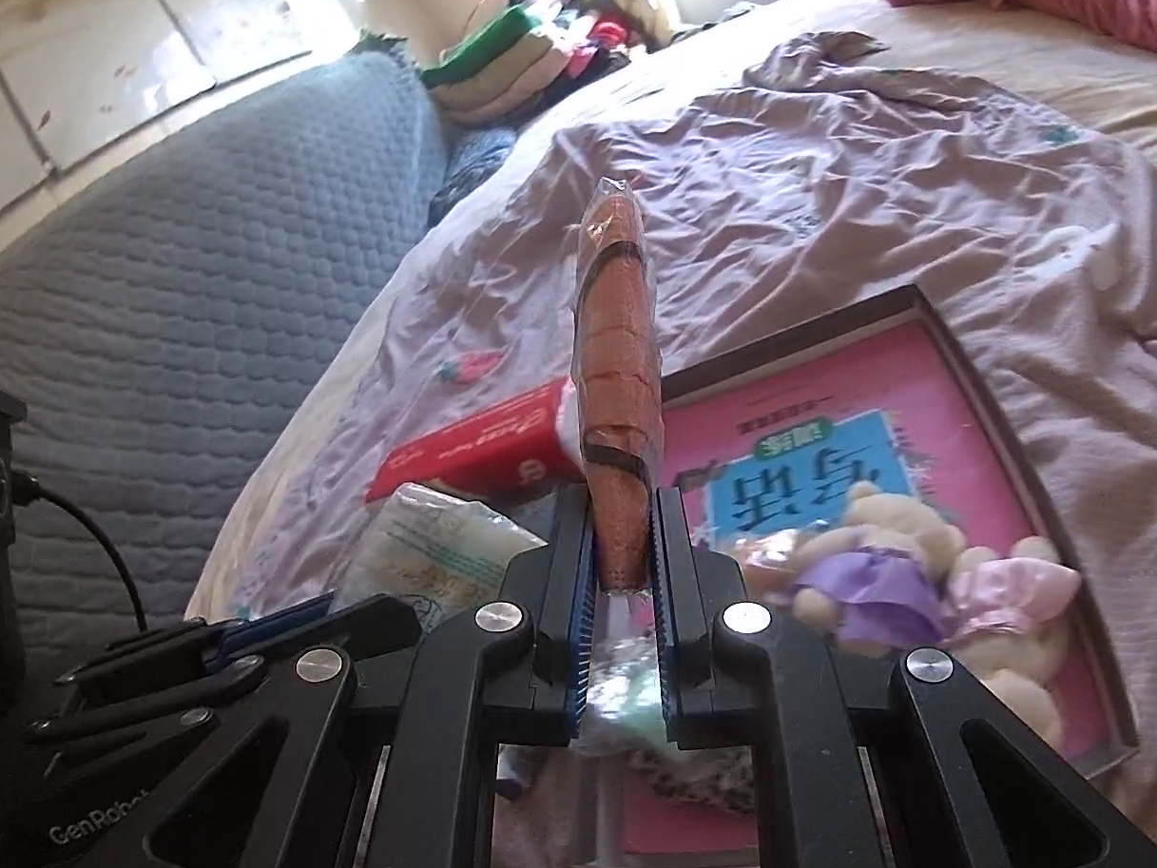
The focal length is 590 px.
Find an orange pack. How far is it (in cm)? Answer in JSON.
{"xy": [614, 365], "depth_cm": 11.9}
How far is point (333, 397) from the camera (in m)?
0.81
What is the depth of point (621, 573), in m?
0.10
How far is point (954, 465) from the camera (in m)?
0.27
